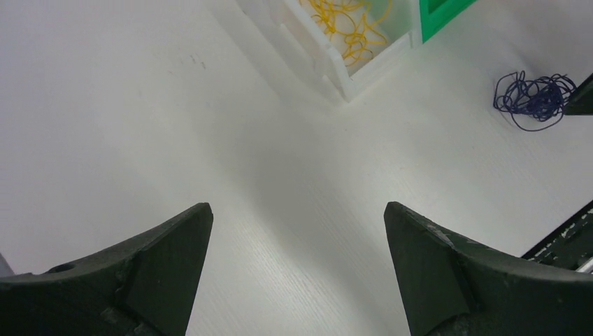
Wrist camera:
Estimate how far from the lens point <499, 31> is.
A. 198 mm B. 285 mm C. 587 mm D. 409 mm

D. 409 mm

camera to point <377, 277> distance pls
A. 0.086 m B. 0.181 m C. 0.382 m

C. 0.382 m

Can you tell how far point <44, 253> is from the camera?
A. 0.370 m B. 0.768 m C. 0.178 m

A. 0.370 m

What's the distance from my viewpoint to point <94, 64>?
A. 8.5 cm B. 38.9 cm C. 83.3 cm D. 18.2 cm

B. 38.9 cm

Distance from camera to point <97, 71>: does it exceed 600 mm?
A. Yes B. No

B. No

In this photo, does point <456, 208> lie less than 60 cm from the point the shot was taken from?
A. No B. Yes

B. Yes

